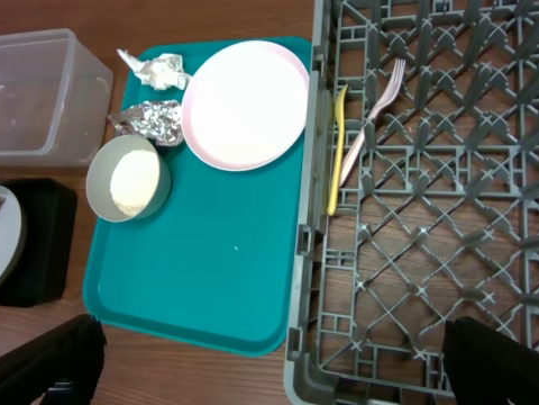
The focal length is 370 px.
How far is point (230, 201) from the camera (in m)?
0.482
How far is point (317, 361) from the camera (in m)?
0.397
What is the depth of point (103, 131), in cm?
57.2
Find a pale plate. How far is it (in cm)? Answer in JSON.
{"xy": [247, 90], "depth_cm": 50.5}
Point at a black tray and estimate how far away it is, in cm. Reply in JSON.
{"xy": [33, 286], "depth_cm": 55.0}
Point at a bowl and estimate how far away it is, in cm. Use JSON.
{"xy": [125, 144], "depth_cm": 50.9}
